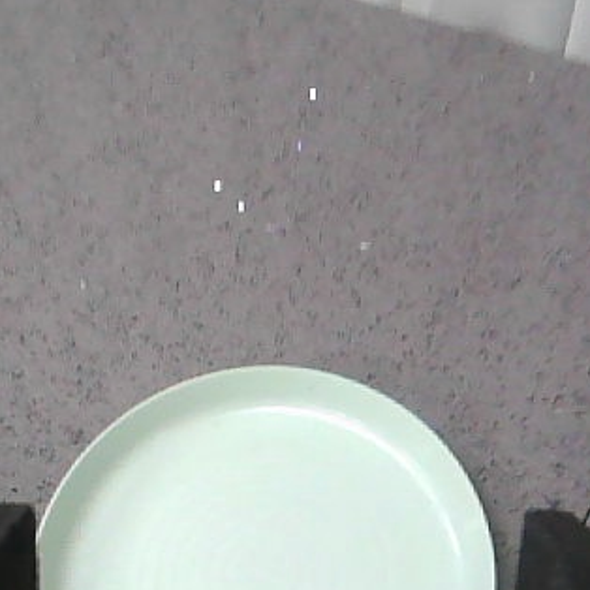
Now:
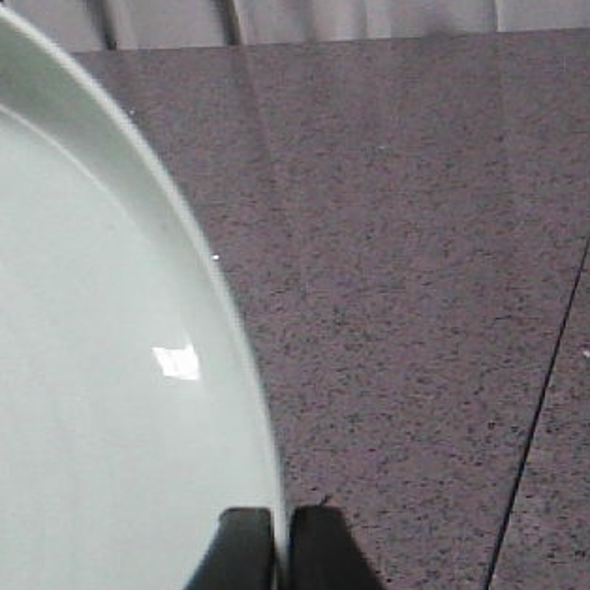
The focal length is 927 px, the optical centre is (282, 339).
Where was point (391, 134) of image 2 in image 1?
[380, 237]
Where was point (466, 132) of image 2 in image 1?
[474, 268]
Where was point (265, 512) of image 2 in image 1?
on the gripper
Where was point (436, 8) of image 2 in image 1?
[494, 3]
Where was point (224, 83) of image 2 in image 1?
[199, 46]
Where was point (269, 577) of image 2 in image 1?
on the gripper
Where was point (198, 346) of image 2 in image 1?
moved
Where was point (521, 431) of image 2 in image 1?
out of view
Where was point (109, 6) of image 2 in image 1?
out of view
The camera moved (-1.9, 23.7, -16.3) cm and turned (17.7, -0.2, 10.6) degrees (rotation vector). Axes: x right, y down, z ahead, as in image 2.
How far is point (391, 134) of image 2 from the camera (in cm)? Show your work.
Same point in image 1: (380, 237)
Lens distortion: small
Without the rotation = (380, 237) rotated by (-17.7, 0.2, -10.6) degrees = (391, 508)
Disparity in y = 508 - 134 = 374 px
Pixels from centre = 508 - 339 = 169 px
Depth = (focal length · move down - pixels from centre · move ahead) / disparity = (927 · 23.7 - 169 · (-16.3)) / 374 = (21969.9 - (-2754.7)) / 374 = 24724.6 / 374 = 66.1 cm
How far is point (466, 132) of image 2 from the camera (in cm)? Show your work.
Same point in image 1: (474, 268)
Lens distortion: small
Without the rotation = (474, 268) rotated by (-17.7, 0.2, -10.6) degrees = (491, 521)
Disparity in y = 521 - 132 = 389 px
Pixels from centre = 521 - 339 = 182 px
Depth = (focal length · move down - pixels from centre · move ahead) / disparity = (927 · 23.7 - 182 · (-16.3)) / 389 = (21969.9 - (-2966.6)) / 389 = 24936.5 / 389 = 64.1 cm
